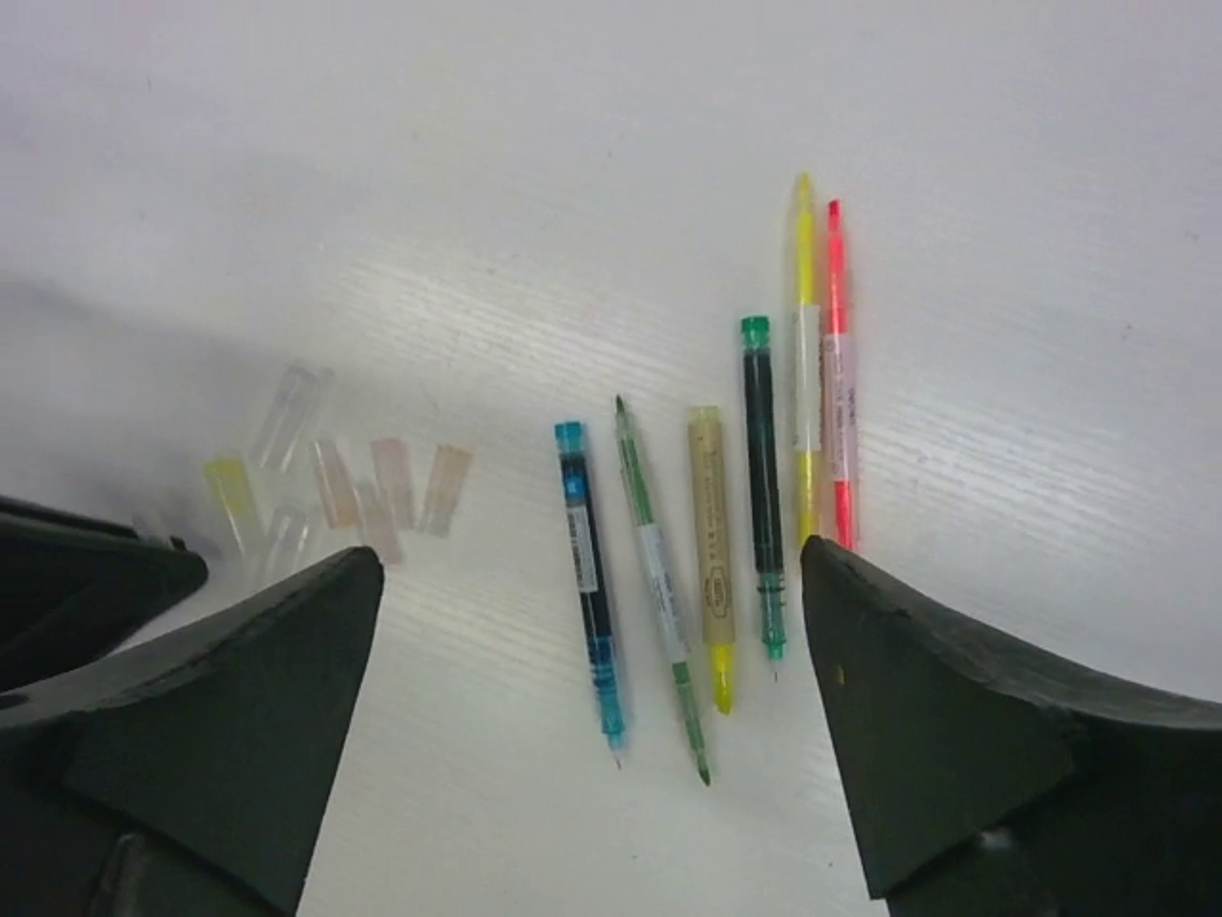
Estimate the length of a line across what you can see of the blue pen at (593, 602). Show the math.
Real span ~ 12.2 cm
Edges: (567, 422), (618, 764)
Span in pixels = sqrt((618 - 567)**2 + (764 - 422)**2) = 346 px
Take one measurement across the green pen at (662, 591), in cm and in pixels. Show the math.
Real span ~ 13.7 cm
Edges: (617, 400), (708, 785)
Span in pixels = sqrt((708 - 617)**2 + (785 - 400)**2) = 396 px
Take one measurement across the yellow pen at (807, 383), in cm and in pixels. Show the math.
Real span ~ 11.9 cm
Edges: (804, 174), (810, 535)
Span in pixels = sqrt((810 - 804)**2 + (535 - 174)**2) = 361 px
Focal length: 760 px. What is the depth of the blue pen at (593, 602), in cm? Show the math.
Depth = focal length * real span / span in pixels = 760 * 12.2 / 346 = 26.8 cm
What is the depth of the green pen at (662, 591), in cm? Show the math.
Depth = focal length * real span / span in pixels = 760 * 13.7 / 396 = 26.3 cm
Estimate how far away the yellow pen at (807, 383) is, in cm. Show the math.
Depth = focal length * real span / span in pixels = 760 * 11.9 / 361 = 25.1 cm
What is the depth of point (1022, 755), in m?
0.069
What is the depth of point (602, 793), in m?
0.268
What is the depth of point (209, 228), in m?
0.289
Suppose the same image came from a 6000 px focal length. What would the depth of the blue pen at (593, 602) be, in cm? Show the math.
Depth = focal length * real span / span in pixels = 6000 * 12.2 / 346 = 211.6 cm
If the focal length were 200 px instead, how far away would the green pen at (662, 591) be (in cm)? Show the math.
Depth = focal length * real span / span in pixels = 200 * 13.7 / 396 = 6.9 cm
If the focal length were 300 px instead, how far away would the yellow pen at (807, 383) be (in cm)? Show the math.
Depth = focal length * real span / span in pixels = 300 * 11.9 / 361 = 9.9 cm
